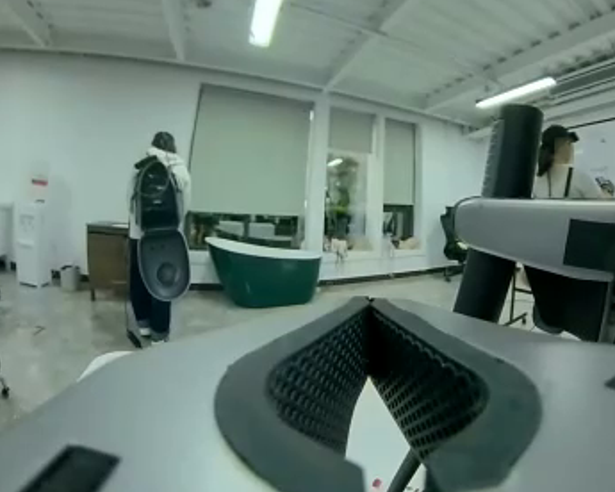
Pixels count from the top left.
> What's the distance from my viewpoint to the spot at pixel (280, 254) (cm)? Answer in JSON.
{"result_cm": 308}
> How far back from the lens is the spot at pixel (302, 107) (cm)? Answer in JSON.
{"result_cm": 350}
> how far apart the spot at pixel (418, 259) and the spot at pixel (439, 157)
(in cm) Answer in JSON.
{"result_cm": 182}
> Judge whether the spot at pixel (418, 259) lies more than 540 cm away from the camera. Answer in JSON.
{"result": false}
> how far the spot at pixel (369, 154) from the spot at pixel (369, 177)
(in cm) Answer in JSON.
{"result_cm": 37}
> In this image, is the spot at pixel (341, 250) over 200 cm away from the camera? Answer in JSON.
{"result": true}
